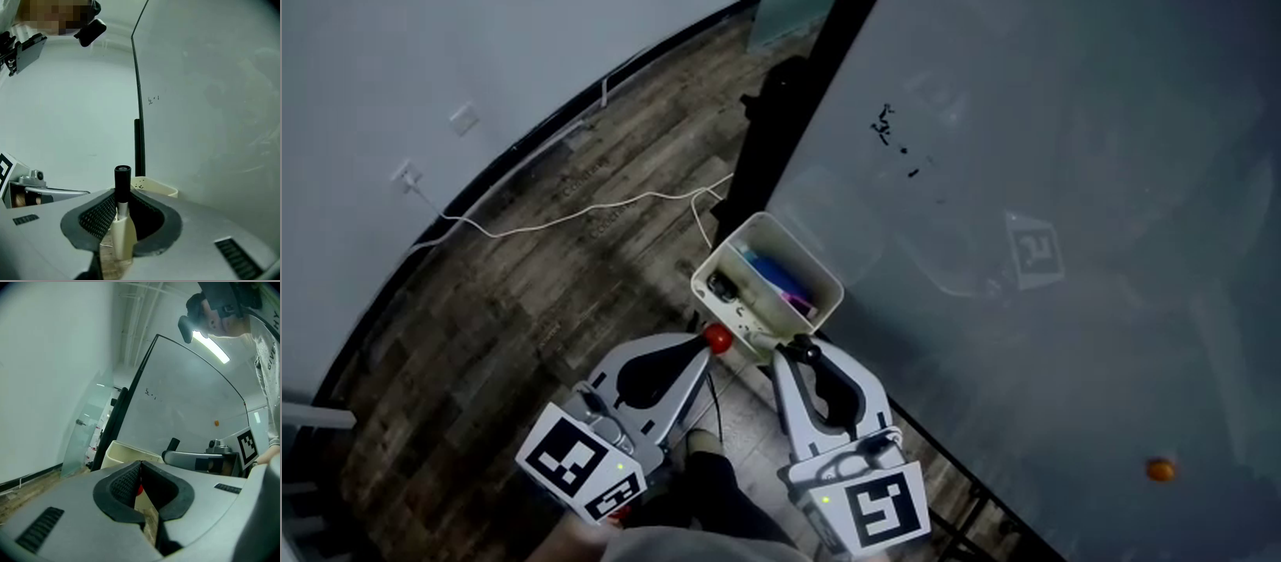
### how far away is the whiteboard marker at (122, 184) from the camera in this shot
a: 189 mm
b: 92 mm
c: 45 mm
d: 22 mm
b: 92 mm

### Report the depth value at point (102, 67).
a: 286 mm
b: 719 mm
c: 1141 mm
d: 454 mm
c: 1141 mm

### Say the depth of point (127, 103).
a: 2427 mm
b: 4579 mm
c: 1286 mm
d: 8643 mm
c: 1286 mm

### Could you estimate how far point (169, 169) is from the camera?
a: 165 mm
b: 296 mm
a: 165 mm

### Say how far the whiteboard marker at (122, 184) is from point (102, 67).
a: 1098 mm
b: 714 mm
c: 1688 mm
c: 1688 mm

